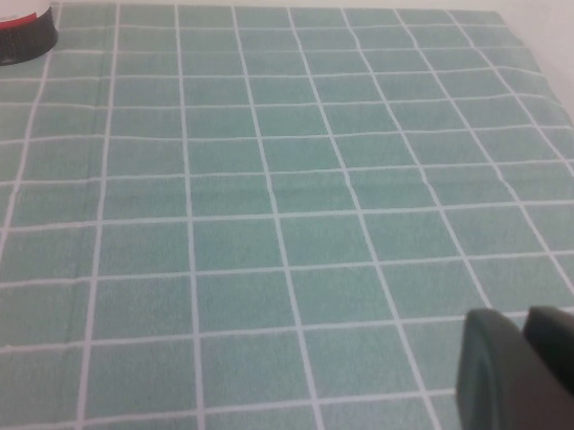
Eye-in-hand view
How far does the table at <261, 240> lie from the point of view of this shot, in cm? 34.3
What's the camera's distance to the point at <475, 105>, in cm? 47.6
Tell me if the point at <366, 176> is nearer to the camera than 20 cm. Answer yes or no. No
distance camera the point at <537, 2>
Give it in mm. 609
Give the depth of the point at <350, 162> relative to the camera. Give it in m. 0.406
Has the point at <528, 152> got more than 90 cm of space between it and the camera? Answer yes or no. No
